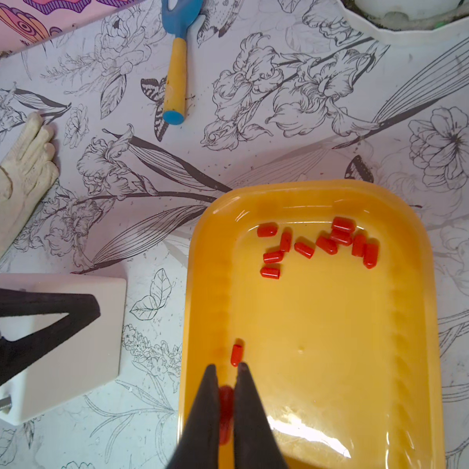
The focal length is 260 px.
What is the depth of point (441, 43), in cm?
22.5
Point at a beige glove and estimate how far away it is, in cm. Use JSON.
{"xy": [1, 207], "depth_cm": 44.8}
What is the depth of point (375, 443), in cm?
20.3
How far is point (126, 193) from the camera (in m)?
0.346
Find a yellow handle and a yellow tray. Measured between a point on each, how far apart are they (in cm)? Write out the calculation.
Yellow handle: pixel (173, 114), depth: about 30.6 cm
Yellow tray: pixel (337, 328), depth: about 22.5 cm
Difference across the image: about 25.5 cm
Depth difference = 30.6 - 22.5 = 8.1 cm
Straight-line distance = sqrt(difference across the image^2 + depth difference^2) = sqrt(25.5^2 + 8.1^2) = 26.8 cm
